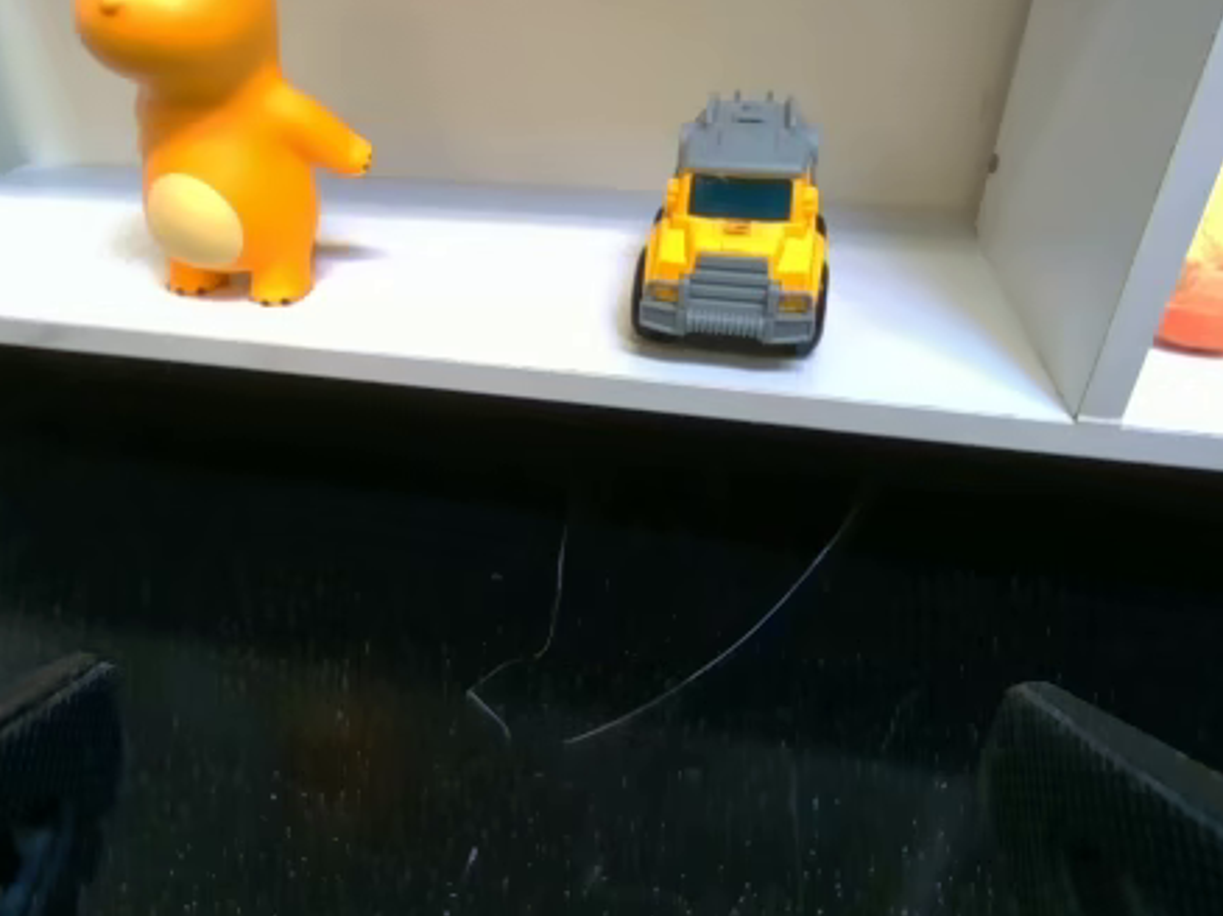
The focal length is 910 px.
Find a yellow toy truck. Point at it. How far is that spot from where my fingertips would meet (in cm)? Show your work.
Where the fingertips would meet: pixel (510, 783), depth: about 9.6 cm
Yellow toy truck: pixel (735, 269), depth: about 27.9 cm
Ahead = object depth - fingertip depth = 27.9 - 9.6 = 18.3 cm
Right of the fingertips: about 7.0 cm
Down from the fingertips: about -9.1 cm
Total distance = sqrt(ahead^2 + right^2 + down^2) = sqrt(18.3^2 + 7.0^2 + (-9.1)^2) = 21.6 cm
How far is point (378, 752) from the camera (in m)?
0.28
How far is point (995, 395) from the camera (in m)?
0.28
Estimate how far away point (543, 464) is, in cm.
41.7
